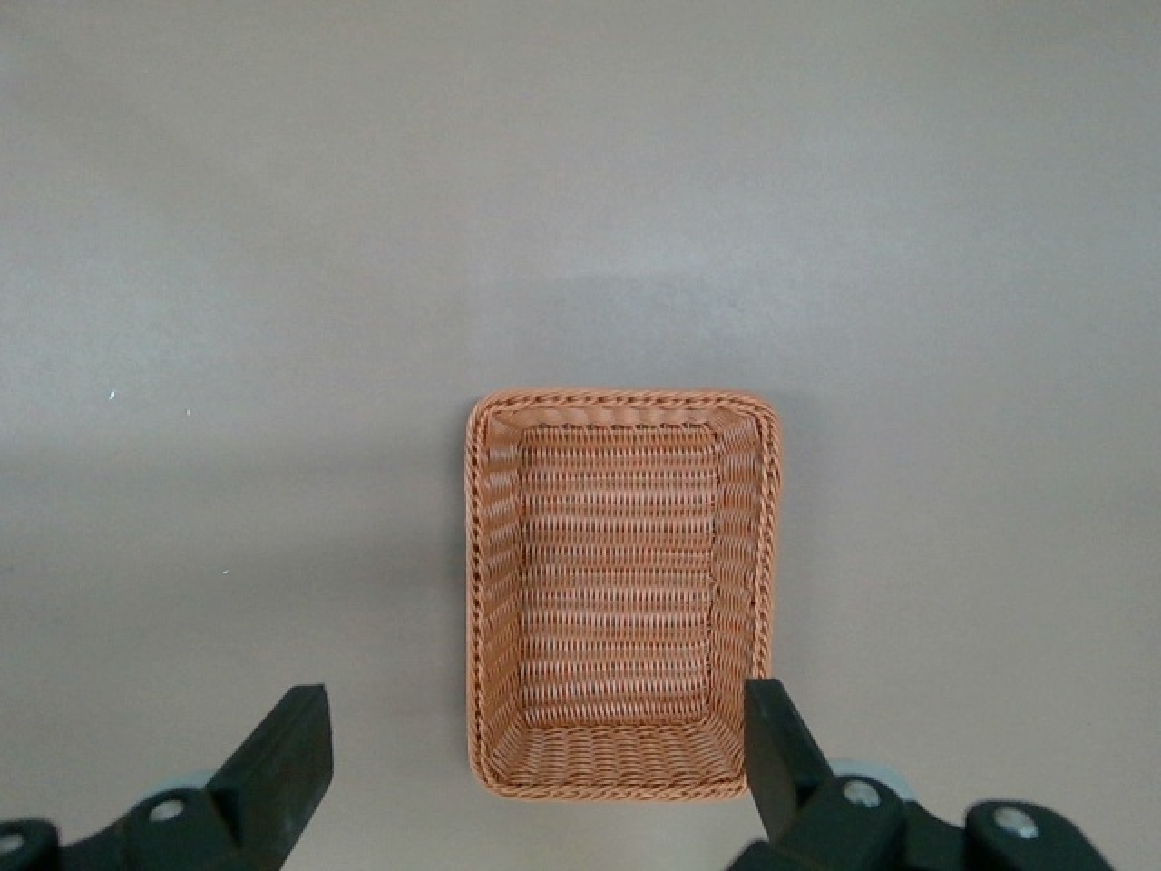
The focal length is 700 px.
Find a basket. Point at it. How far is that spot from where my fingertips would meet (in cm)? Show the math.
Where the fingertips would meet: pixel (538, 694), depth ~ 16.4 cm
Basket: pixel (623, 507), depth ~ 60.5 cm
Ahead = object depth - fingertip depth = 60.5 - 16.4 = 44.1 cm
Right of the fingertips ~ 4.4 cm
Down from the fingertips ~ -0.1 cm
Distance = sqrt(ahead**2 + right**2 + down**2) = sqrt(44.1**2 + 4.4**2 + (-0.1)**2) = 44.3 cm
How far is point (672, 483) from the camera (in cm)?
60.3
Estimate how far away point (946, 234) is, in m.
0.58
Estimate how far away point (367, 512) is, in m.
0.61
